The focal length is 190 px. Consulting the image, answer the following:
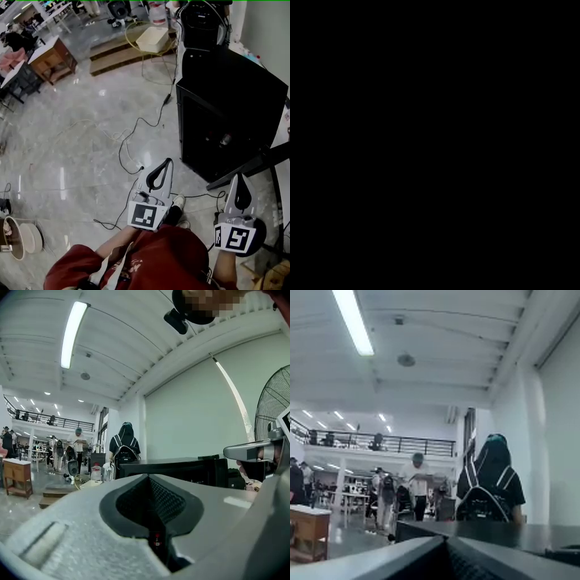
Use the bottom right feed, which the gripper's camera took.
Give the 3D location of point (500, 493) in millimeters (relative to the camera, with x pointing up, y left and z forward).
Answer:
(-357, -395, 1059)

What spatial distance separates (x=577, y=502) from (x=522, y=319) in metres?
1.87

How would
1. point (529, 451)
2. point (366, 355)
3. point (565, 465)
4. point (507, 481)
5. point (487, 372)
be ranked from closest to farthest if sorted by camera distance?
point (507, 481) → point (565, 465) → point (529, 451) → point (366, 355) → point (487, 372)

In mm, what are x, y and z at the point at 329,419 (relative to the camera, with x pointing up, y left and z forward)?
(465, 3040, 5002)

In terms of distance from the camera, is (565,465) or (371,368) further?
(371,368)

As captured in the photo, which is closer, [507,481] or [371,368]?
[507,481]

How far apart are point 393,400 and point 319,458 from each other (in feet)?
11.71

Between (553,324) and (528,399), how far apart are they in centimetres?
79.4

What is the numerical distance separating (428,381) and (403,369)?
1.506 ft

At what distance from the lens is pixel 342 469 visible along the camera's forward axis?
4.85m

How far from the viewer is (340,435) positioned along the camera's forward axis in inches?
203.99

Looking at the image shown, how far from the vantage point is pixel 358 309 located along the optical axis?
57.47 inches

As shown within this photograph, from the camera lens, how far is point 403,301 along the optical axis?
1.74 metres

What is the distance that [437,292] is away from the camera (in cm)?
162.4

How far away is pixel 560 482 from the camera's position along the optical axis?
136.7 cm

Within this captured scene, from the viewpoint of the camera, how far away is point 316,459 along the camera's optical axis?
16.545 ft

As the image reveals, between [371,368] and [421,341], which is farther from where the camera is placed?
[371,368]

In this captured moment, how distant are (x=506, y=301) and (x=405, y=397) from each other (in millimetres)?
2043

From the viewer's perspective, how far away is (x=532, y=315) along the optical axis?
5.038ft

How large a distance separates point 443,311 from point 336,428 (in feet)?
15.15

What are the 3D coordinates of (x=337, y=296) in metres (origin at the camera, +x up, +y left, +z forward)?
(1.194, 0.846, 1.323)

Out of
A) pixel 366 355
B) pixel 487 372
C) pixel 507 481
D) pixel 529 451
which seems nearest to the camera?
pixel 507 481

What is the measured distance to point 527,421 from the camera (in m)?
1.72
